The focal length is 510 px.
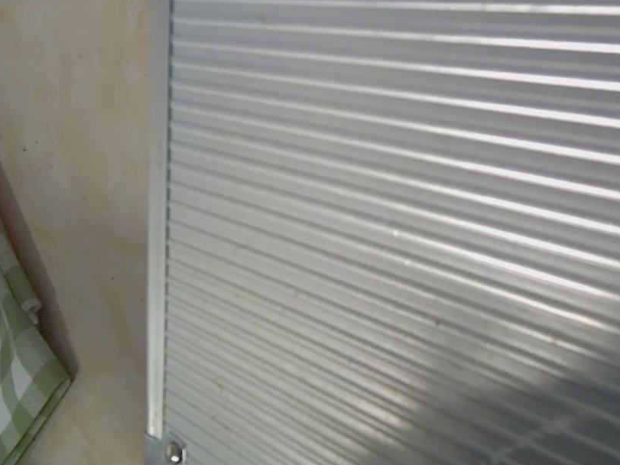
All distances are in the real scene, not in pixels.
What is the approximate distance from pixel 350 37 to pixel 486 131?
0.034 m

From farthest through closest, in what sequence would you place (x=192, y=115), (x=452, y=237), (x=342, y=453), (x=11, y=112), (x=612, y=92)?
(x=11, y=112) > (x=192, y=115) > (x=342, y=453) > (x=452, y=237) > (x=612, y=92)

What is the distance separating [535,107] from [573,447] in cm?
4.8

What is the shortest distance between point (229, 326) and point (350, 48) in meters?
0.073

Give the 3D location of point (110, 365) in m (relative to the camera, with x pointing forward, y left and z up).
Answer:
(0.266, 0.084, -0.055)

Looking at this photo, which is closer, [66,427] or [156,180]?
[156,180]

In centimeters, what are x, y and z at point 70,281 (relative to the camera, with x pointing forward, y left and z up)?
(28.0, 10.5, -2.0)

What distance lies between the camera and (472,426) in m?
0.086

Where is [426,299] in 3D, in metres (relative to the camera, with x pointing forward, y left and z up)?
(0.090, -0.021, -0.011)

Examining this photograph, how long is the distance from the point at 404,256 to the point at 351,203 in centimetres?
1.6

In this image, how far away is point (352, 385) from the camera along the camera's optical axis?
107 mm

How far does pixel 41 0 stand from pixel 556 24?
9.61 inches

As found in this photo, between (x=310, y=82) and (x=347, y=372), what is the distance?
5.5 centimetres

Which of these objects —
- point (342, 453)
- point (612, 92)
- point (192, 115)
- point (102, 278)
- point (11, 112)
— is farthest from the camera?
point (11, 112)

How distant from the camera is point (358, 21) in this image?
3.69 inches

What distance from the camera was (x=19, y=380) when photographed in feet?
1.037

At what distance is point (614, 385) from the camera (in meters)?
0.066

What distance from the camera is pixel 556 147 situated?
68 millimetres

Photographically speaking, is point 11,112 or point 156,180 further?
point 11,112

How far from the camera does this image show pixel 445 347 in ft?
0.289

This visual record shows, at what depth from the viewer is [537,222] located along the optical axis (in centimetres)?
7.2

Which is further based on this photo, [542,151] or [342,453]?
[342,453]

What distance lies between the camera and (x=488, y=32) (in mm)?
74
